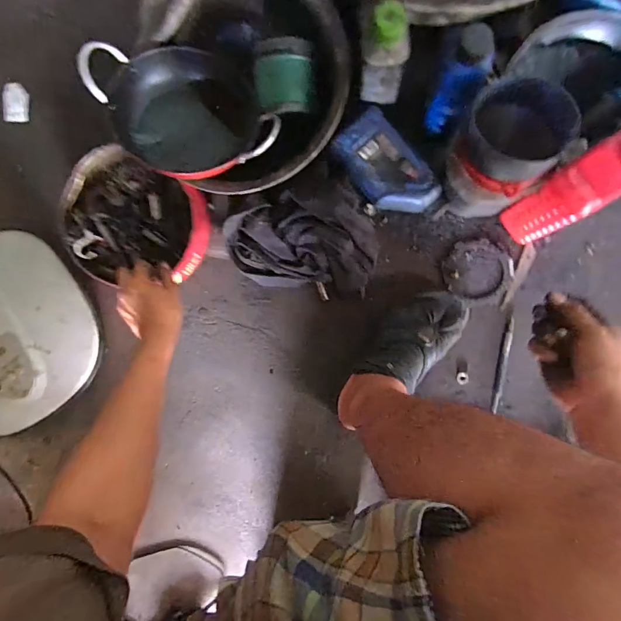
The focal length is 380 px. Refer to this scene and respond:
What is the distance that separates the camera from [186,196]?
2.028 ft

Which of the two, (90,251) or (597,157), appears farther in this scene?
(90,251)

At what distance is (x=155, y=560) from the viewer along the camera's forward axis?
0.692 m

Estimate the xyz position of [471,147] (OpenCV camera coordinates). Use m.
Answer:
(0.211, -0.213, 0.497)

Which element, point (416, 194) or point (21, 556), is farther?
point (416, 194)

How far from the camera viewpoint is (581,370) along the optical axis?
1.340 ft

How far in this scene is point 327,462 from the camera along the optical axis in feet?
2.231

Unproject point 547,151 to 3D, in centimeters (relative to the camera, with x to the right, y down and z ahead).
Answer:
(28.9, -19.4, 46.3)

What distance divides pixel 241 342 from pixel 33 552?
0.468 meters

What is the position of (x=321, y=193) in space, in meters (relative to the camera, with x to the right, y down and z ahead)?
(0.018, -0.190, 0.616)

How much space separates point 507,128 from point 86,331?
2.361 ft

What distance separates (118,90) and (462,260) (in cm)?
60.1

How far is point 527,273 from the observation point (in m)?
0.644

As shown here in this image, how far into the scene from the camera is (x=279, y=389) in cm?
69.4

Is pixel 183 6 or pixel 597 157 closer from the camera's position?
pixel 597 157

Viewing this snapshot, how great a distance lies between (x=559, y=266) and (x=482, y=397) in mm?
256

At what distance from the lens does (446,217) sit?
0.673 m

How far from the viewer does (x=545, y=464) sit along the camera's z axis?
8.01 inches

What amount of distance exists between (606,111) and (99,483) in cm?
88.7

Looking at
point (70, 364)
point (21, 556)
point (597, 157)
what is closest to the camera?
point (21, 556)

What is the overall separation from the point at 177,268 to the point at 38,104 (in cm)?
61.3

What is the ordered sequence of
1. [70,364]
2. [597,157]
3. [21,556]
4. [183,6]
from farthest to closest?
[70,364] → [183,6] → [597,157] → [21,556]

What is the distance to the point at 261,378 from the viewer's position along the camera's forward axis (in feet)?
2.275
